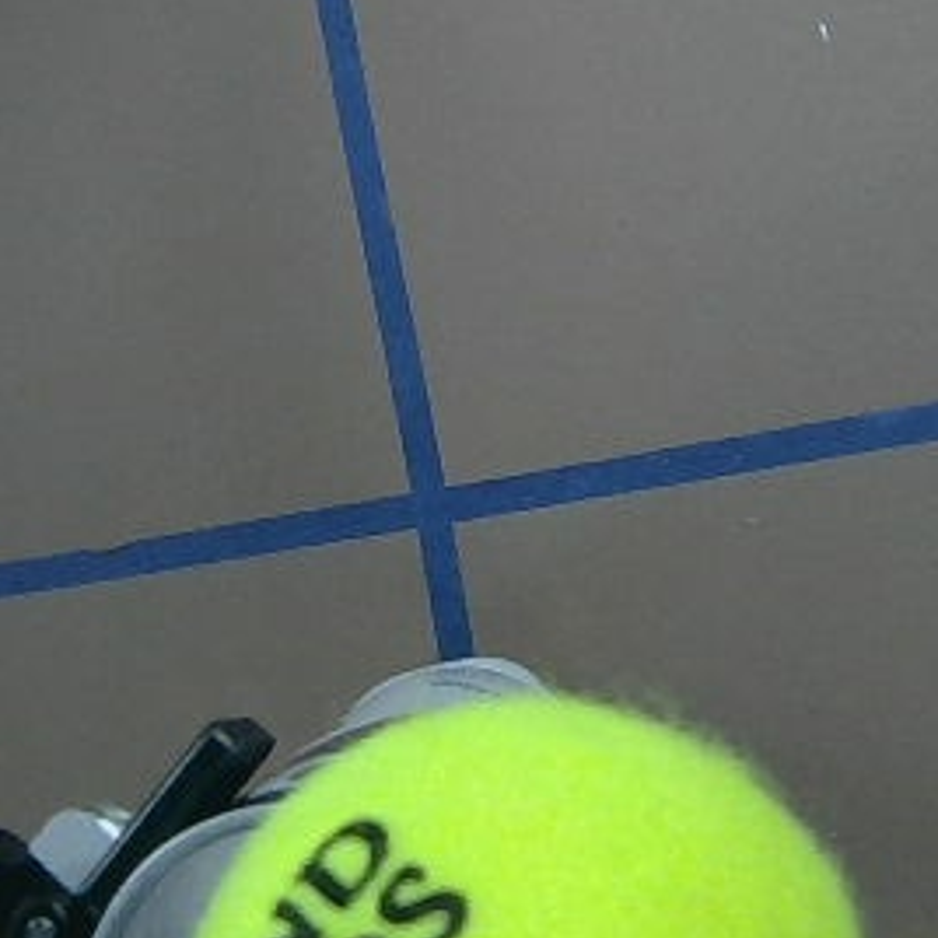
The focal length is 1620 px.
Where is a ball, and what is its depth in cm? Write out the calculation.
Pixel: (516, 887)
Edge pixels: (218, 887), (845, 887)
Span in the image = 845 - 218 = 627 px
Actual span: about 5.8 cm
Distance from the camera = focal length * actual span / span in the image = 1620 * 5.8 / 627 = 15.0 cm
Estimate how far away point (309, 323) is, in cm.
46.1
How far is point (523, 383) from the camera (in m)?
0.447
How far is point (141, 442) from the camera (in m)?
0.466
